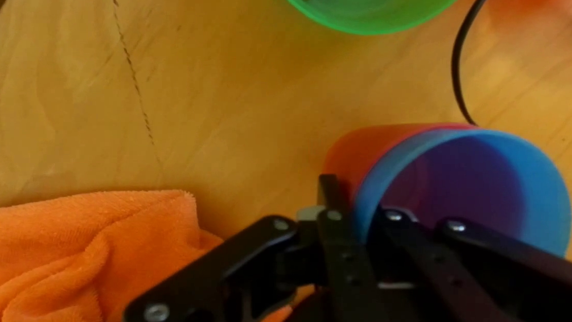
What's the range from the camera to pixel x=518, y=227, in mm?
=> About 162 mm.
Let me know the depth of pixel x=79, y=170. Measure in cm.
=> About 24.7 cm.
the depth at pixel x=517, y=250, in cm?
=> About 10.9 cm.
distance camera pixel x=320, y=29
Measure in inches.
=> About 9.1 in.
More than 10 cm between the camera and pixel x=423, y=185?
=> Yes.
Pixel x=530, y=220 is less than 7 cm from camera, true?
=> No.
